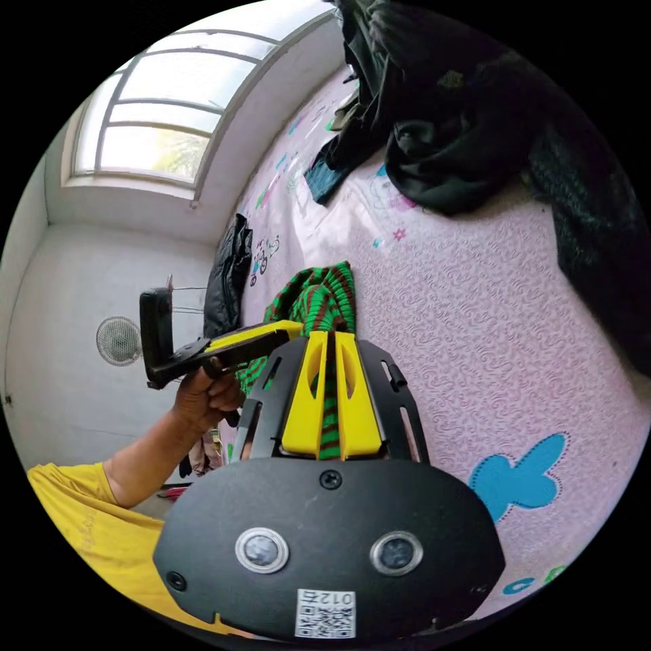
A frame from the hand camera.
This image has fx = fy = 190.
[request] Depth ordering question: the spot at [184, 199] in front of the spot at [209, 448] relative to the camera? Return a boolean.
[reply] False
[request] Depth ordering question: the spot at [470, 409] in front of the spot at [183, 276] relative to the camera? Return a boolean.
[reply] True
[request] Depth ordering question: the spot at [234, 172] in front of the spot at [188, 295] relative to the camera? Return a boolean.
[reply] True
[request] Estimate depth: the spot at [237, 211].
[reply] The camera is 48.6 inches from the spot at [237, 211].
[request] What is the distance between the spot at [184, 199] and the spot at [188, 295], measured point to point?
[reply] Just about 34.9 inches.
